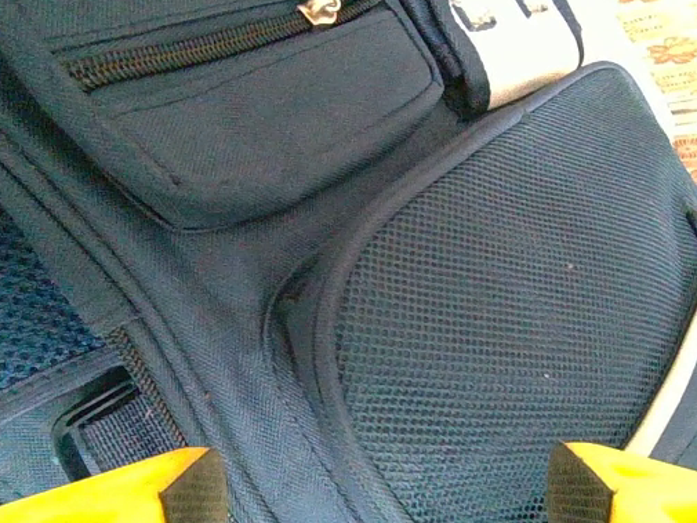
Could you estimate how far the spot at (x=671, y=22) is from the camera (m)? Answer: 0.610 m
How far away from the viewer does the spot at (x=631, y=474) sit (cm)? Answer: 7.4 cm
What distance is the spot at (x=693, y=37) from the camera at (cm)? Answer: 62.6 cm
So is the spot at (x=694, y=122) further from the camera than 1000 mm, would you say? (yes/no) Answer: no
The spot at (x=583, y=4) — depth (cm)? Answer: 51.0 cm
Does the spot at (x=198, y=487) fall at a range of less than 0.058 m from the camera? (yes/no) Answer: no
